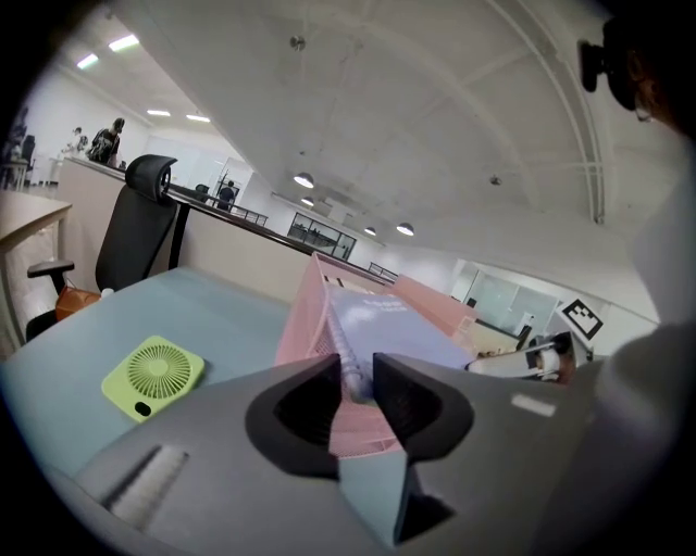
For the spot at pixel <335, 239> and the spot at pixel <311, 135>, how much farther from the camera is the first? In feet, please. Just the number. 12.3
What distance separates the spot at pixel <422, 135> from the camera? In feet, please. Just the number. 7.3
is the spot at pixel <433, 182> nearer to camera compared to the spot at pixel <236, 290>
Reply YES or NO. NO
